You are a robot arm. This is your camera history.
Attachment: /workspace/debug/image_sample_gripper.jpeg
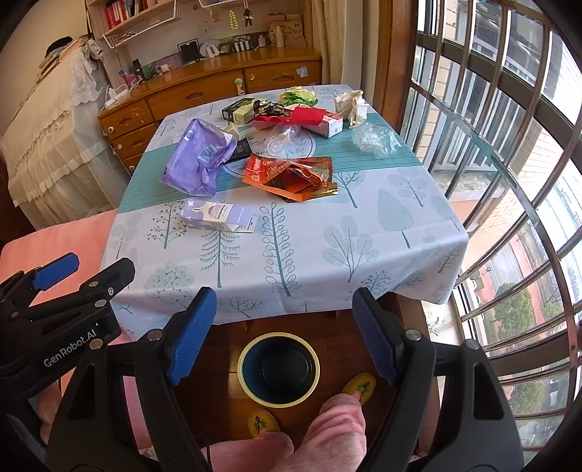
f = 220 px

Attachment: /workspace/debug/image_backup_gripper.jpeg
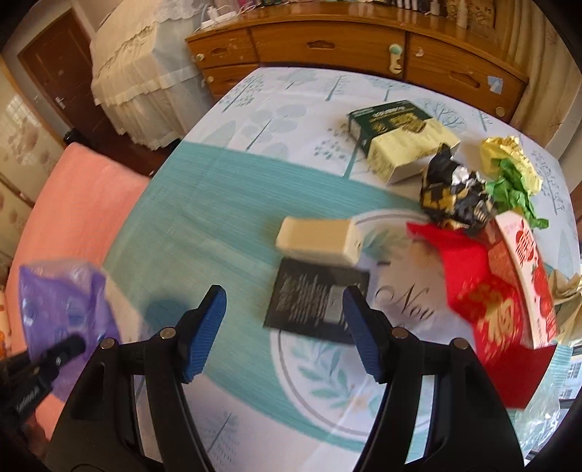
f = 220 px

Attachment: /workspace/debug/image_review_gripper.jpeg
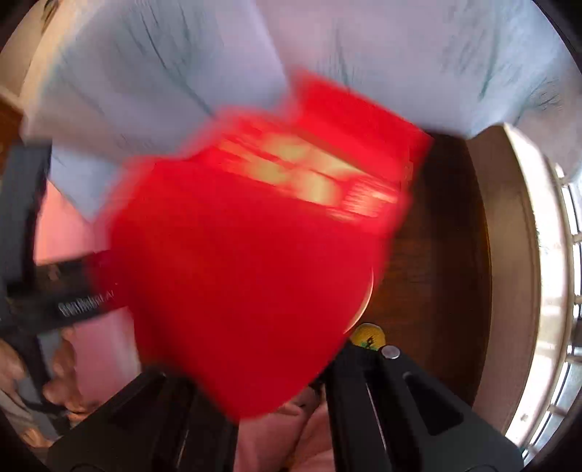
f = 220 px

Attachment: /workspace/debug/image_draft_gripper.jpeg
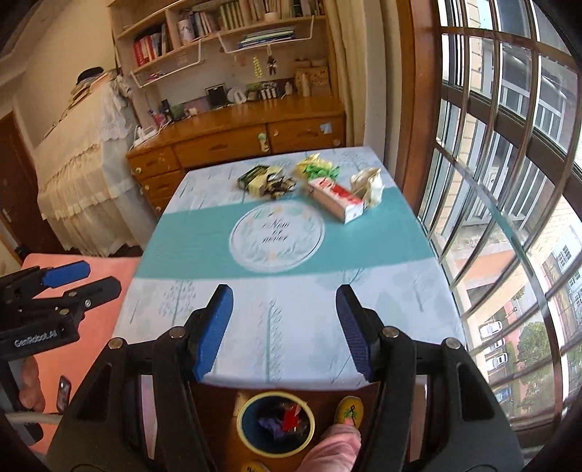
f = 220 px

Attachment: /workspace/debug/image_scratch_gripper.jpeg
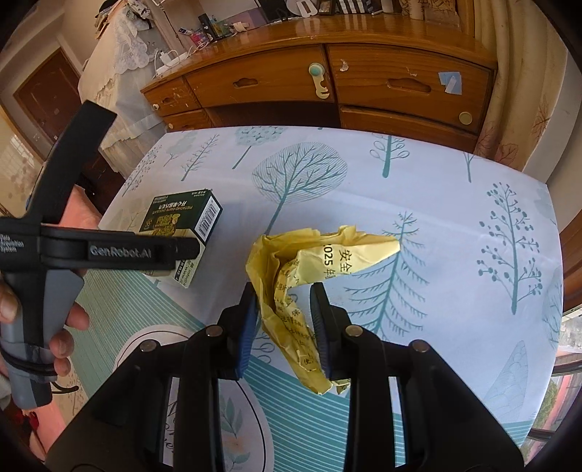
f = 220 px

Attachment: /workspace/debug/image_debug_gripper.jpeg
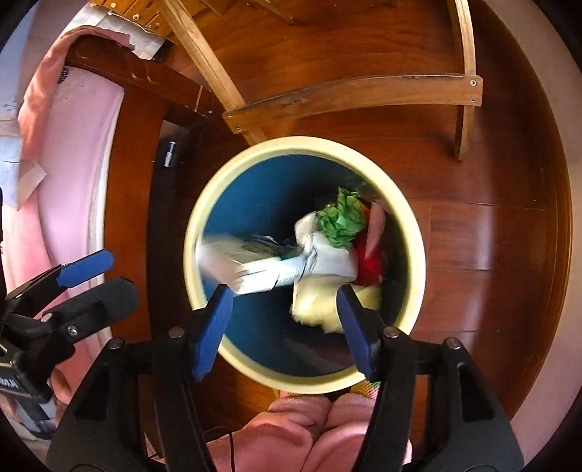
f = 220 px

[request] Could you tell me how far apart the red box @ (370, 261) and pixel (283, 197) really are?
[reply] Roughly 14.0 centimeters
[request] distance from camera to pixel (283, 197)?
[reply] Roughly 29.9 centimeters
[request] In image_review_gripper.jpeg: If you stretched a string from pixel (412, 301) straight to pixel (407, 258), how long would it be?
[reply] Roughly 12.7 centimeters
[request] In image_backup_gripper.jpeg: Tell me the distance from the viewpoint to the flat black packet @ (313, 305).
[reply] Roughly 15.9 centimeters
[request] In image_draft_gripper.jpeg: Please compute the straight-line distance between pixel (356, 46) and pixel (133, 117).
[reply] Roughly 132.4 centimeters
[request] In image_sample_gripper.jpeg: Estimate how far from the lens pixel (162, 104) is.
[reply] Roughly 83.2 centimeters
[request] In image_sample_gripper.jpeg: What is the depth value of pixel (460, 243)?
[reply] Roughly 28.0 centimeters
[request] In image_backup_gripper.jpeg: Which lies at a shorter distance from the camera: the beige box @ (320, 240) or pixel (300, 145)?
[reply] The beige box @ (320, 240)
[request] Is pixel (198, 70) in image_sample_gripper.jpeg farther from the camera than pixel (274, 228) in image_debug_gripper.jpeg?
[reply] Yep
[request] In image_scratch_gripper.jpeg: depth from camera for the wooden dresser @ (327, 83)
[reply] Roughly 41.3 centimeters
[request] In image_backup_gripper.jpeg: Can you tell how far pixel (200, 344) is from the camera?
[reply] Roughly 7.8 centimeters
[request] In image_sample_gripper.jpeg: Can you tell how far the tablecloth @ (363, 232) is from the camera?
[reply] Roughly 30.8 centimeters
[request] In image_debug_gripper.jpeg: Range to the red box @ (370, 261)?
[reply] Roughly 25.7 centimeters
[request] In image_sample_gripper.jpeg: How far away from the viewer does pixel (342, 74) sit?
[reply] Roughly 68.1 centimeters
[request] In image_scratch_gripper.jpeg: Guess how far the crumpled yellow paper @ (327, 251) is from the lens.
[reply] Roughly 11.3 centimeters
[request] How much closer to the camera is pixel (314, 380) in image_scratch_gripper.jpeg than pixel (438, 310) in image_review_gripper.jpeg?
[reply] 40.6 centimeters
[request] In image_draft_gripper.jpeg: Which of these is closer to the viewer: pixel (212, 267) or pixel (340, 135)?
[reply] Pixel (212, 267)
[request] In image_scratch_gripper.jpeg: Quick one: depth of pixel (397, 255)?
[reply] Roughly 15.2 centimeters
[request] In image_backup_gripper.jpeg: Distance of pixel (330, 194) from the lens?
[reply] Roughly 21.0 centimeters
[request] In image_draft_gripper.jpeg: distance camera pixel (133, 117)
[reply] Roughly 106.5 centimeters
